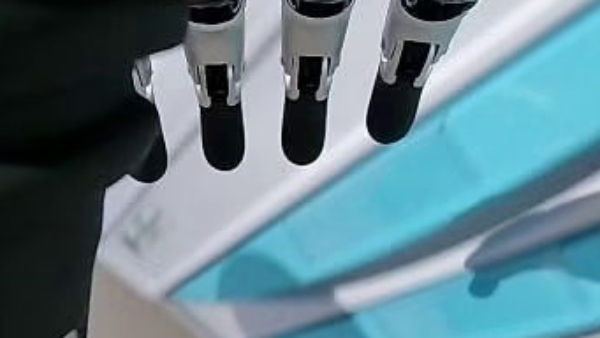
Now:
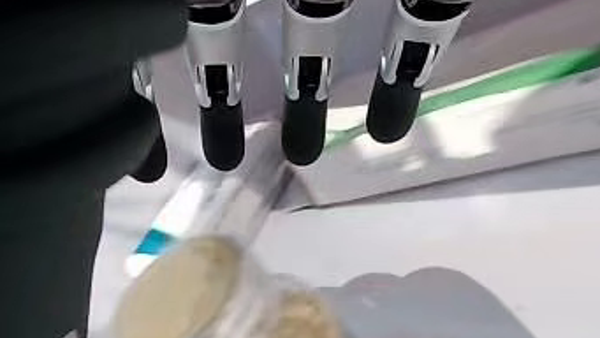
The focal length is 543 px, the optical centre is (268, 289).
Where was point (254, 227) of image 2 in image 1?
out of view
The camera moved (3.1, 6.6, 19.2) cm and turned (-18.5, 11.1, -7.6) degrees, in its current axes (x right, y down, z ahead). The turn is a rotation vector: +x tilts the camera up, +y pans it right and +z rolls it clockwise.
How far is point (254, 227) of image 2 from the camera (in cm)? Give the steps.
In image 1: out of view, so can't triangulate
Depth: about 29.2 cm
